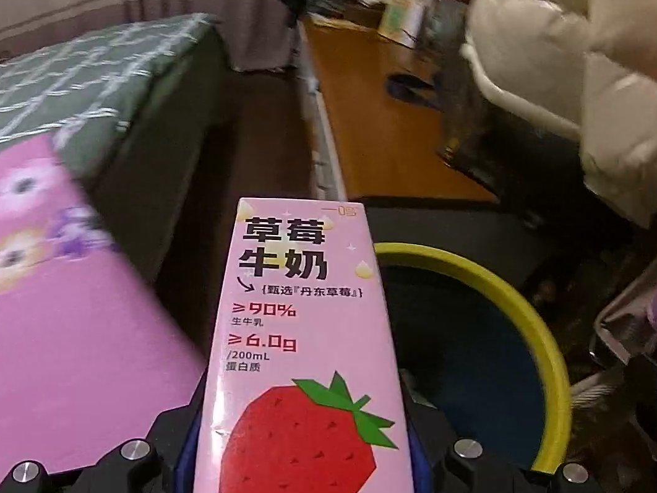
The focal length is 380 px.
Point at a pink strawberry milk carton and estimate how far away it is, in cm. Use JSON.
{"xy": [304, 475], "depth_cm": 7.4}
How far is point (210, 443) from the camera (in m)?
0.079
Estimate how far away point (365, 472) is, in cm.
7.5
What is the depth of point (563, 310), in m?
0.499
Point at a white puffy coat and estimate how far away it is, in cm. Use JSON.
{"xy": [571, 46], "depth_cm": 20.9}
